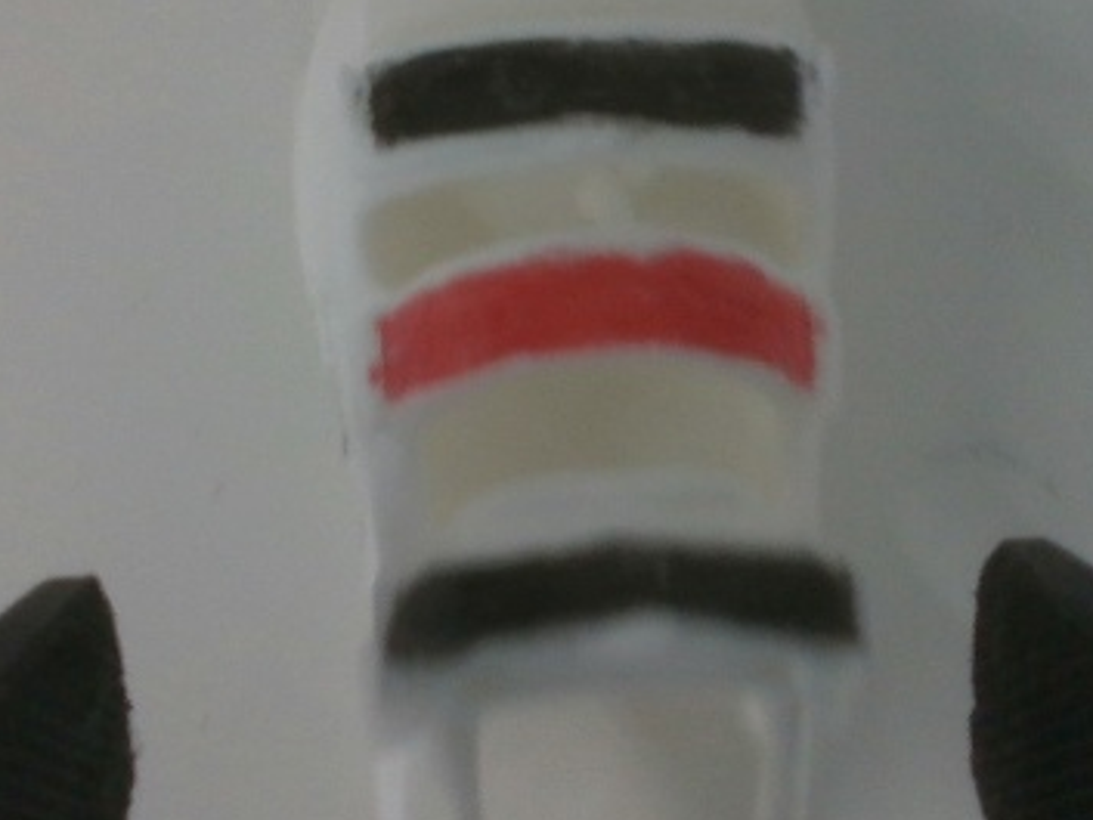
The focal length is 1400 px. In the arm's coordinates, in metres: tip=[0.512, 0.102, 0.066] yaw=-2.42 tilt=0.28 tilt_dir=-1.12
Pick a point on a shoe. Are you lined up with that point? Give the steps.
Shoe: at (589, 338)
Going straight down, the gripper lands at: (569, 628)
Offset right in the picture ≈ 0.003 m
Offset up in the picture ≈ 0.025 m
Picture right, in the arm's axes = (cos(yaw), sin(yaw)) = (cos(-2.42), sin(-2.42)) = (-0.751, -0.661)
Picture up, in the arm's axes = (-sin(yaw), cos(yaw)) = (0.661, -0.751)
Move = offset right × picture right + offset up × picture up = 0.003 × (-0.751, -0.661) + 0.025 × (0.661, -0.751) = (0.014, -0.021) m
Goal = tip + move = (0.512, 0.102) + (0.014, -0.021) = (0.526, 0.081) m
Distance to move = √(0.014² + (-0.021)²) = 0.025 m
Lined up (within 0.02 m)? 0.025 ≥ 0.02, so no
